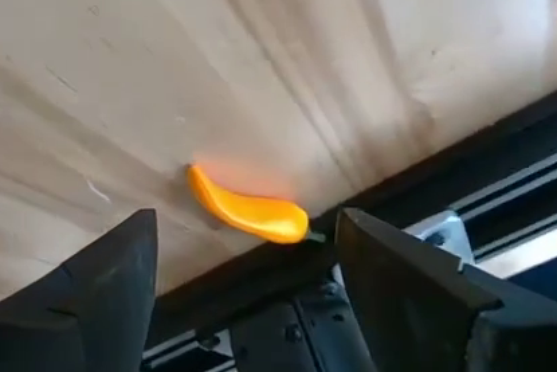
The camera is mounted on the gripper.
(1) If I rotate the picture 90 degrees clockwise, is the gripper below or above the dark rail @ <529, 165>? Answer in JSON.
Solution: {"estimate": "above"}
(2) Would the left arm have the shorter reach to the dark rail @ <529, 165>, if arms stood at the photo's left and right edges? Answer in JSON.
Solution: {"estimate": "no"}
